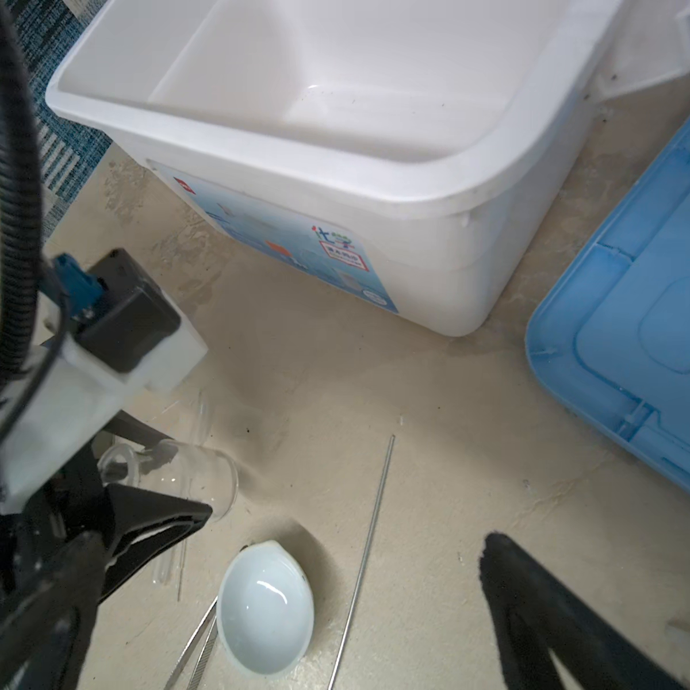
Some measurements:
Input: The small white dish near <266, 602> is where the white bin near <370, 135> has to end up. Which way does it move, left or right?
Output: left
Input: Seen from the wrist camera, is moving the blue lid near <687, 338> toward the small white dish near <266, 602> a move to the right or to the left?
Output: left
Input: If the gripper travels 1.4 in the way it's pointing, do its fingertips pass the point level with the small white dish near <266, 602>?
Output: No
